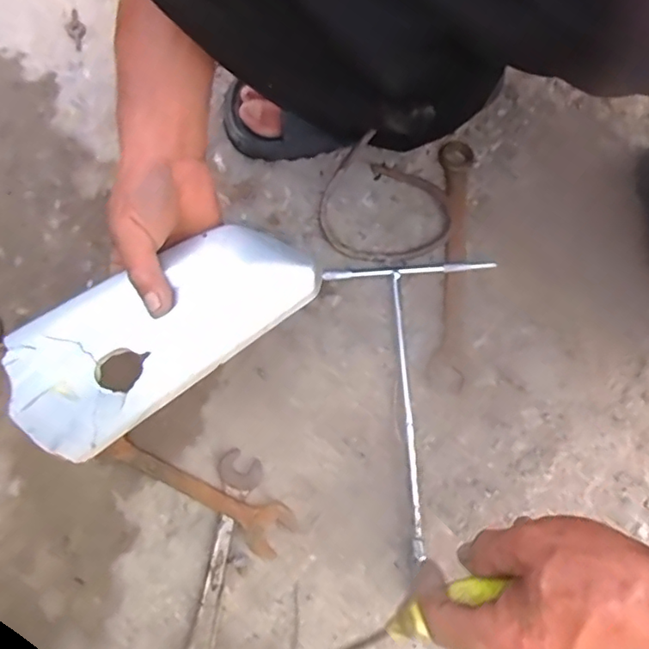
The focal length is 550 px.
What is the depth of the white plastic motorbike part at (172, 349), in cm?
39.7
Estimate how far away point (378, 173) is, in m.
0.493
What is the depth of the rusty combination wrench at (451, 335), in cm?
52.9
